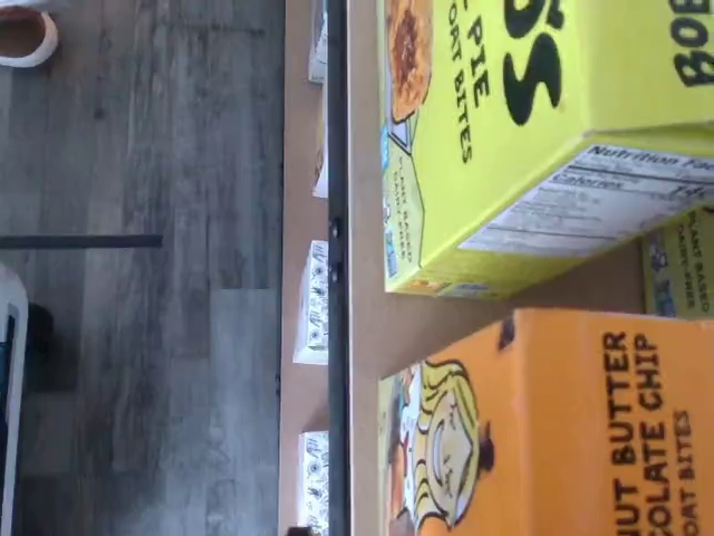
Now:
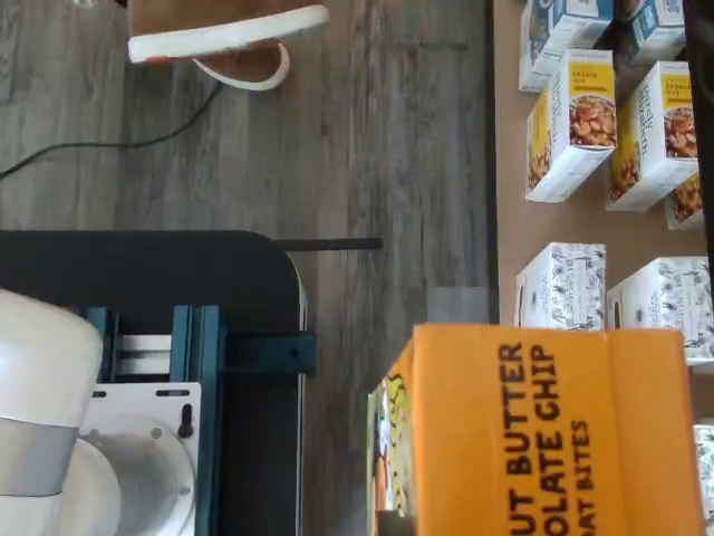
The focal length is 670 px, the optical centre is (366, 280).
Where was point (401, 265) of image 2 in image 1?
[182, 264]
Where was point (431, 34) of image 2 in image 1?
[224, 16]
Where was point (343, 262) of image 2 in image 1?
[114, 261]
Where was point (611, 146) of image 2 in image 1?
hidden
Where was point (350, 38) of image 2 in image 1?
[134, 15]
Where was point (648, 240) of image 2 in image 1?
hidden
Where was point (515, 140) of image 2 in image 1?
[304, 132]
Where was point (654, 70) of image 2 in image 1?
hidden
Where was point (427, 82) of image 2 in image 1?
[219, 67]
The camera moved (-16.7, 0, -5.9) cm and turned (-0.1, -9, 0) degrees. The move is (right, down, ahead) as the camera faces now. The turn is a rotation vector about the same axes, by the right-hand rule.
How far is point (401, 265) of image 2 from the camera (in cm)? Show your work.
Same point in image 1: (182, 264)
Lens distortion: small
With the camera's turn undone = (182, 264) rotated by (0.1, 9, 0) degrees = (291, 263)
Parallax in x = 291 - 401 = -110 px
Pixels from centre = 291 - 366 = -75 px
Depth = (focal length × move right - pixels from centre × move ahead) / parallax = (670 × (-16.7) - (-75) × (-5.9)) / (-110) = (-11189 - 442.5) / (-110) = -11631.5 / (-110) = 105.7 cm
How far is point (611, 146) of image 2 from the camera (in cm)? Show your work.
Same point in image 1: hidden, so can't triangulate
Depth ≈ 81.7 cm
